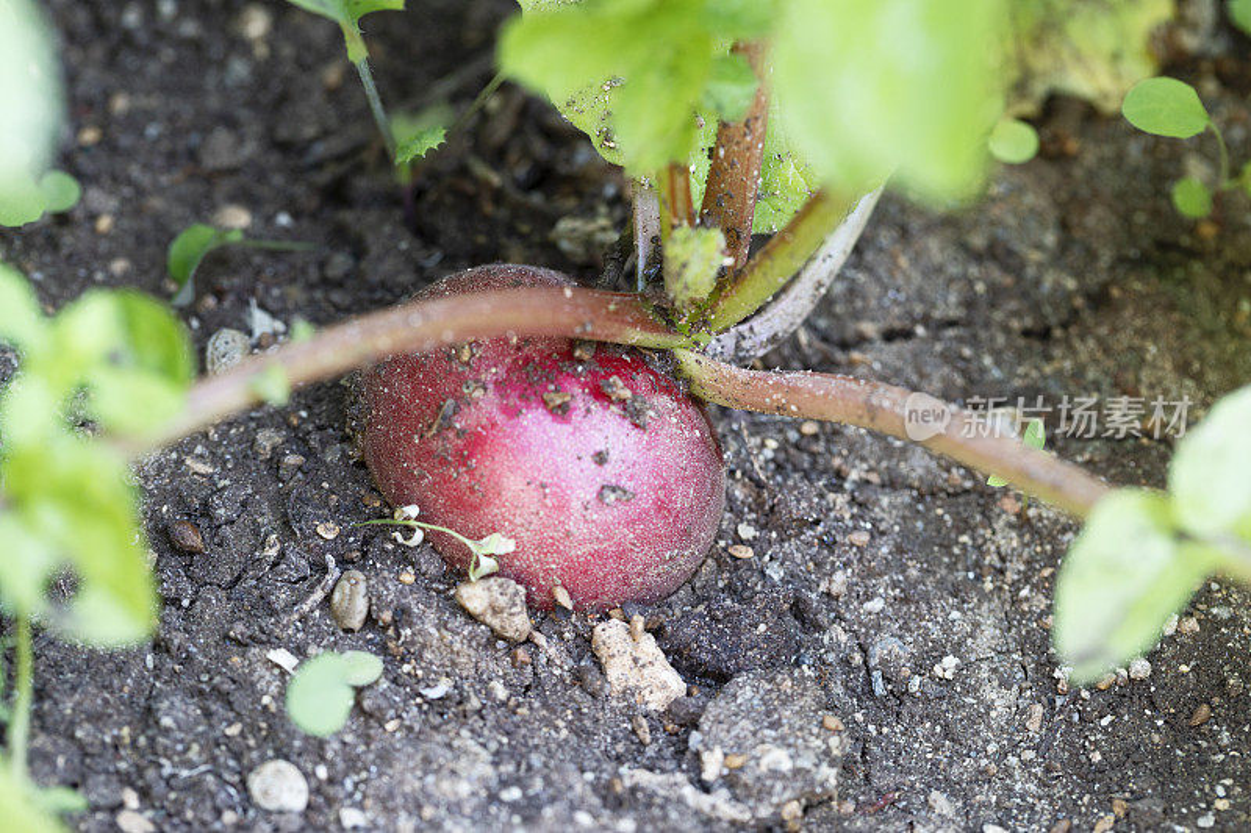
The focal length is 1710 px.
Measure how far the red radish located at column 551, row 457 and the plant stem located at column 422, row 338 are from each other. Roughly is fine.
3cm.
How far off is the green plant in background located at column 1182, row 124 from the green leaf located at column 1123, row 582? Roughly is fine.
10cm.
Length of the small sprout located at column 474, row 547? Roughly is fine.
2cm.
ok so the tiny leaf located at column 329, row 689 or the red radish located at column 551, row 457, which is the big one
The red radish.
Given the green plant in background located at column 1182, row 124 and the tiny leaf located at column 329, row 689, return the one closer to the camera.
The tiny leaf.
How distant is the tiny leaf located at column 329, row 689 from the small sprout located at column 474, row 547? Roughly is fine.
3cm.
